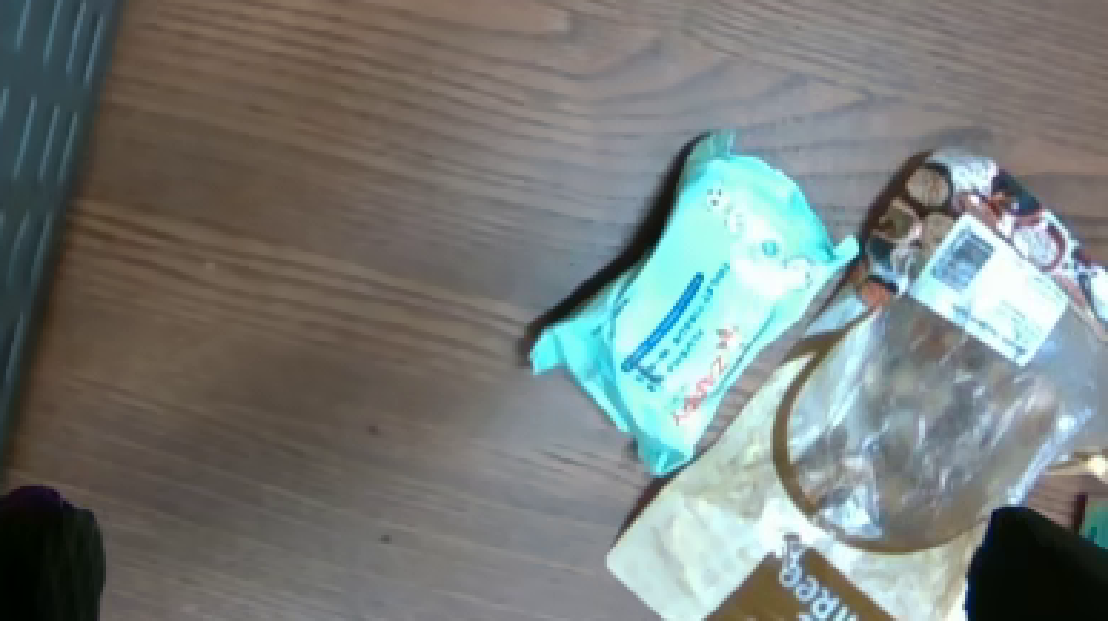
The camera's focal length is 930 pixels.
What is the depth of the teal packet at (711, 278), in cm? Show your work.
Physical size ≈ 11.5 cm
Edges: (605, 408), (790, 182)
Size in the image = sqrt((790 - 605)^2 + (408 - 182)^2) = 292 px
Depth = focal length * physical size / size in the image = 930 * 11.5 / 292 = 36.6 cm
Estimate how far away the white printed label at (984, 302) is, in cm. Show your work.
Physical size ≈ 3.6 cm
Edges: (965, 329), (1020, 255)
Size in the image = sqrt((1020 - 965)^2 + (329 - 255)^2) = 92 px
Depth = focal length * physical size / size in the image = 930 * 3.6 / 92 = 36.4 cm
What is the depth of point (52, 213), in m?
0.345
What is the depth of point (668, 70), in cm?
38.9
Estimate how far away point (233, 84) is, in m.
0.377
